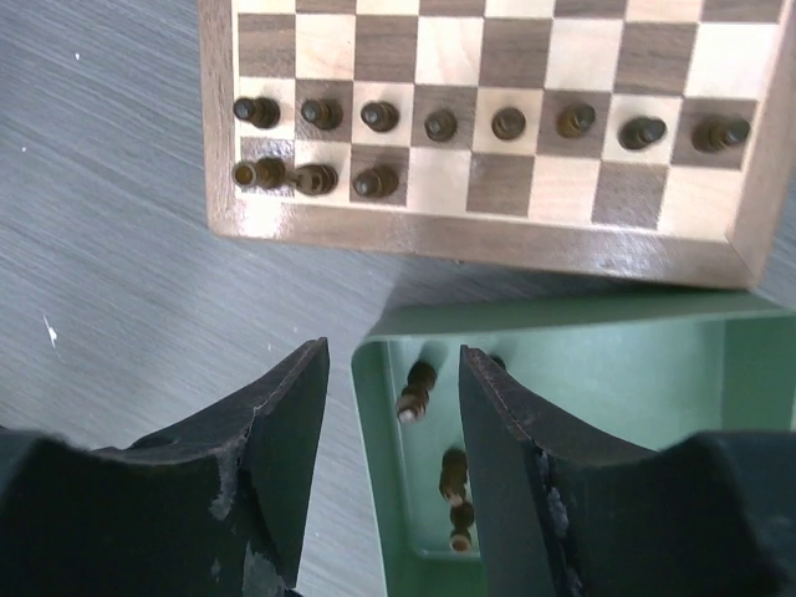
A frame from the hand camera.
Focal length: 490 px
<question>Robot, how far forward along the gripper's pointing direction is the green tray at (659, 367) from your fingertips (cm)?</question>
<answer>Close to 6.3 cm.</answer>
<question>From the fingertips, how far forward (along the gripper axis) is the chessboard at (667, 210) (cm)?</question>
<answer>The chessboard is 9.7 cm ahead.</answer>
<question>how far left or right do the fingers have to go to be in line with the green tray
[cm]</question>
<answer>Just about 14.9 cm right.</answer>
<question>Based on this wrist cam shot, is the chessboard left of where the TCP is now? Reply YES or NO.</question>
<answer>NO</answer>
